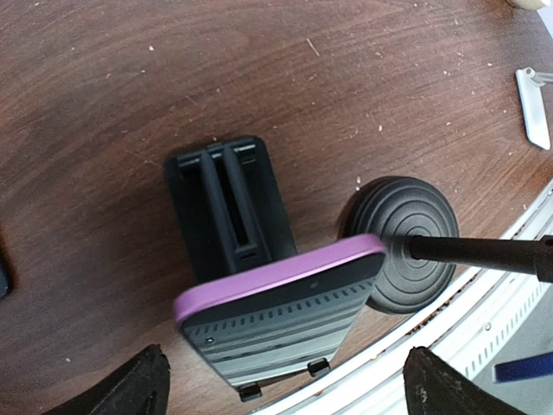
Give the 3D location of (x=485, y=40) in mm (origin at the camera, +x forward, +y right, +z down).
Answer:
(278, 271, -237)

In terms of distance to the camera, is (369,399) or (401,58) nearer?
(369,399)

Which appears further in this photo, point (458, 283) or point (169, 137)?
point (458, 283)

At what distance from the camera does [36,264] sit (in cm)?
15.9

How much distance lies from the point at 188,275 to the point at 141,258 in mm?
35

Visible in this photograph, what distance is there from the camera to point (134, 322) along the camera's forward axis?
17.6cm

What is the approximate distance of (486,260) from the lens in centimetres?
13.6

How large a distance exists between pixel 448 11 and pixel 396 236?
11.90 inches

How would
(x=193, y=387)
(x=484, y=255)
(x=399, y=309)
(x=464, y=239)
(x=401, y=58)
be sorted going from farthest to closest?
1. (x=401, y=58)
2. (x=399, y=309)
3. (x=193, y=387)
4. (x=464, y=239)
5. (x=484, y=255)

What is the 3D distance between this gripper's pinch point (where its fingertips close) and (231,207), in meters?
0.094

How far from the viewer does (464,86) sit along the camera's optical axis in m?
0.256

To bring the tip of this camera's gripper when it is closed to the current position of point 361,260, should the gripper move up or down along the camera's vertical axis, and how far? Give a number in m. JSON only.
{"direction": "up", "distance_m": 0.040}

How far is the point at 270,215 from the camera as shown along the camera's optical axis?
19.0 cm

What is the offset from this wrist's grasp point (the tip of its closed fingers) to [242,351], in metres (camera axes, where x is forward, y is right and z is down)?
(0.016, -0.018, 0.002)

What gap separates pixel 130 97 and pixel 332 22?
0.184 metres

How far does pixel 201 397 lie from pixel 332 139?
0.220 metres

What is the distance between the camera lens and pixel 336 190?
0.701 ft

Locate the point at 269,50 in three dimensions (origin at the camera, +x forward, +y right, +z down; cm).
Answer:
(20.6, -1.2, -13.1)

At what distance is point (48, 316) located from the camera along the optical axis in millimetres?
159

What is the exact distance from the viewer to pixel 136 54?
7.13 inches

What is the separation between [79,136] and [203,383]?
203 mm

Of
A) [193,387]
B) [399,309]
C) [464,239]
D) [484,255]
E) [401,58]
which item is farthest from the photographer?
[401,58]

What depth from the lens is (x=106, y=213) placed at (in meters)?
0.175

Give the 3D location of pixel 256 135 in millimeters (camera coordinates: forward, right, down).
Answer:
(201, -20, -57)

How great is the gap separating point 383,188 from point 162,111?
17.1 cm

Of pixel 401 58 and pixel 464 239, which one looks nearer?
pixel 464 239

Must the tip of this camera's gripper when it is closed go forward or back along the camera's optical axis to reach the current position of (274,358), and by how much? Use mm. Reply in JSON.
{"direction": "forward", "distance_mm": 42}
